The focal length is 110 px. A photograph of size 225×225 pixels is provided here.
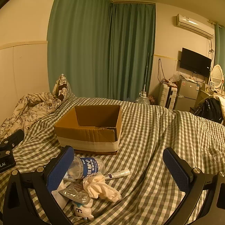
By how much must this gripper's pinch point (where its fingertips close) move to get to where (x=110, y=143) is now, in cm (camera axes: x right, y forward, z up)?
(-1.5, 18.8, -5.2)

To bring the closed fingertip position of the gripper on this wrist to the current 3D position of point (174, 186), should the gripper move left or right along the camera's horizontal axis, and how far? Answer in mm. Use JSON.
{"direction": "right", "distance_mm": 140}

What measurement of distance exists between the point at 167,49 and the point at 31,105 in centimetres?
233.3

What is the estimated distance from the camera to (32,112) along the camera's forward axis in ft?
1.593

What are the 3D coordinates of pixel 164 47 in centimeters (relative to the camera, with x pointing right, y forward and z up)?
(101.3, 167.9, 132.0)

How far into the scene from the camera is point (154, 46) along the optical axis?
68.75 inches

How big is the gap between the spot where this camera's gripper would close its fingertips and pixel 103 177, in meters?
0.162

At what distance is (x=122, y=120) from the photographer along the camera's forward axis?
0.545 m

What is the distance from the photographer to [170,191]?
0.568 feet

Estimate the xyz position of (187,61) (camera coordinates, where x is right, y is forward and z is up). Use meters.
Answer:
(1.451, 1.557, 1.027)

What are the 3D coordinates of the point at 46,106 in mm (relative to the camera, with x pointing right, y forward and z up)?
(-383, 535, 35)

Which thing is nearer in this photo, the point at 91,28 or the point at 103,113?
the point at 103,113

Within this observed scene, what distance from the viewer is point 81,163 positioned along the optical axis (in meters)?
0.226

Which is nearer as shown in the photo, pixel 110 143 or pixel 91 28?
pixel 110 143

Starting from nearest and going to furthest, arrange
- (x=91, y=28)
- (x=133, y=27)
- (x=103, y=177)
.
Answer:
1. (x=103, y=177)
2. (x=91, y=28)
3. (x=133, y=27)

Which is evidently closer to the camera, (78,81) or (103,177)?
(103,177)

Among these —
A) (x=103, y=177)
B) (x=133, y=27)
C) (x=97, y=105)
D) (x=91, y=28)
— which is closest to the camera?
(x=103, y=177)

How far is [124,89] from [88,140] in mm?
2136

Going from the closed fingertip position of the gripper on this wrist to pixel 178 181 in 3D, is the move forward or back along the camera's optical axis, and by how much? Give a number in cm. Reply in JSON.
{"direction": "back", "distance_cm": 6.6}

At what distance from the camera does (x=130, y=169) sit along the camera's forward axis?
29.5 cm

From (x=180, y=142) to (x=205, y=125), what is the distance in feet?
1.267

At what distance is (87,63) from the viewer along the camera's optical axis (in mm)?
1383

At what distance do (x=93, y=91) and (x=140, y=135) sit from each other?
141.0 cm

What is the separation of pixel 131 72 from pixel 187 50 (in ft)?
4.268

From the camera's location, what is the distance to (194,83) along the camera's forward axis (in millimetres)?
1433

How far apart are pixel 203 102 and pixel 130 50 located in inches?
67.43

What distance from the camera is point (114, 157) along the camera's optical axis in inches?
13.03
